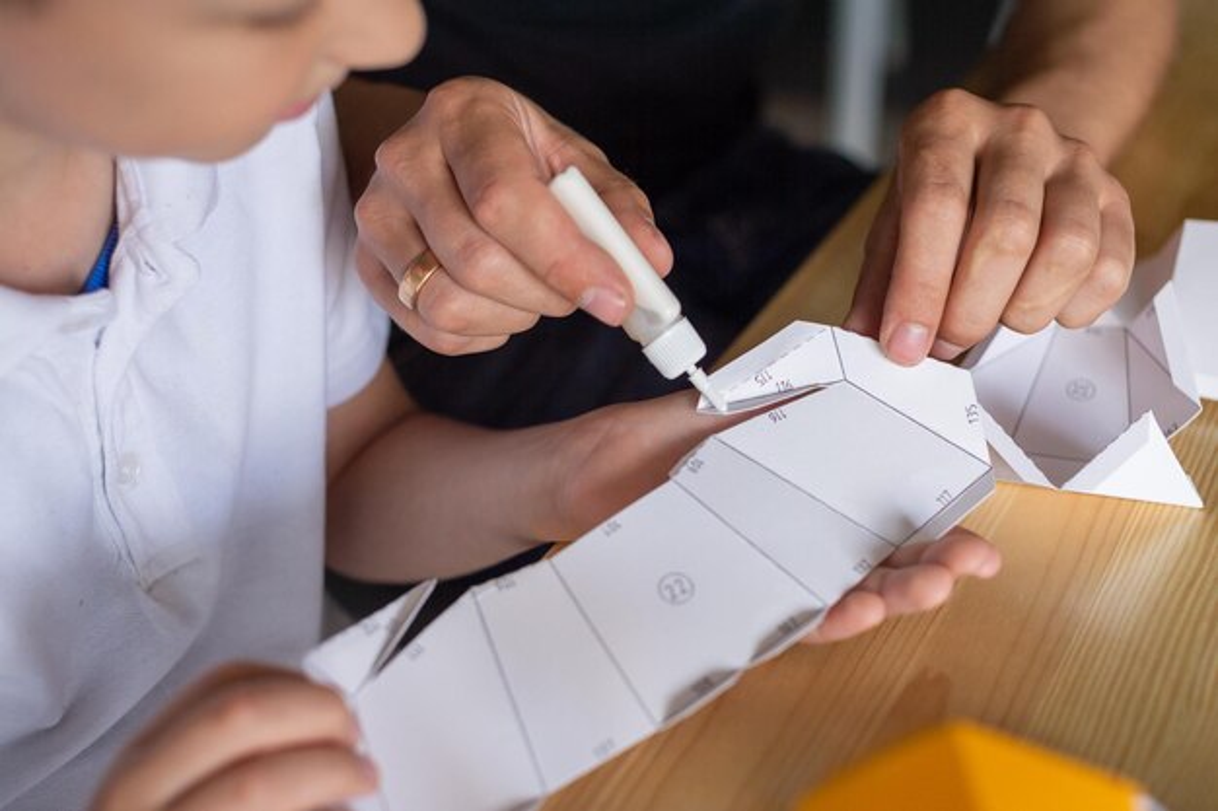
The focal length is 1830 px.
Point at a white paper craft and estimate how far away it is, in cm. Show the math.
Pixel: (1094, 397)
Edge pixels: (995, 452), (1185, 351)
Span in the image = sqrt((1185 - 995)**2 + (452 - 351)**2) = 215 px
True span ~ 7.0 cm
Depth = focal length * true span / span in the image = 1830 * 7.0 / 215 = 59.6 cm
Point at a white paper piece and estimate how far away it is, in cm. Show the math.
Pixel: (678, 598)
Edge pixels: (584, 539), (757, 648)
Span in the image = sqrt((757 - 584)**2 + (648 - 539)**2) = 204 px
True span ~ 5.8 cm
Depth = focal length * true span / span in the image = 1830 * 5.8 / 204 = 52.0 cm
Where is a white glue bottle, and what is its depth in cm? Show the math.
Pixel: (646, 284)
Edge pixels: (565, 172), (720, 411)
Span in the image = sqrt((720 - 565)**2 + (411 - 172)**2) = 285 px
True span ~ 8.6 cm
Depth = focal length * true span / span in the image = 1830 * 8.6 / 285 = 55.2 cm
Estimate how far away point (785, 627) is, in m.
0.51
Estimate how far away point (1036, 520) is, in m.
0.56
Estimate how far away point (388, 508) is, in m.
0.71
